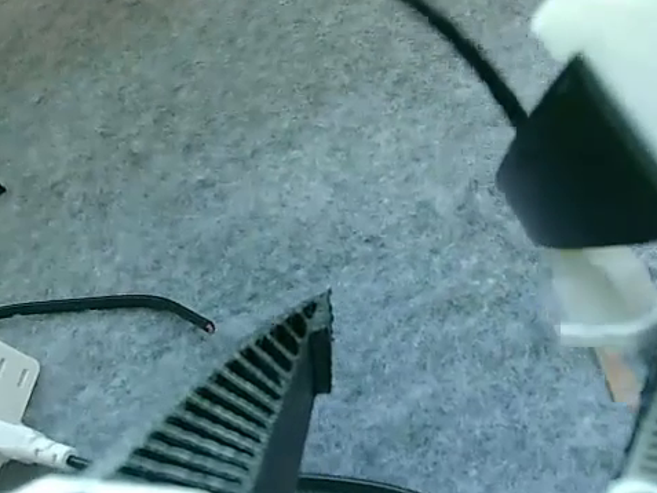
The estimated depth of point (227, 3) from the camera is 33 cm.
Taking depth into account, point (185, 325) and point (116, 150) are 10 cm apart.
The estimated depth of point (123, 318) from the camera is 25 cm.
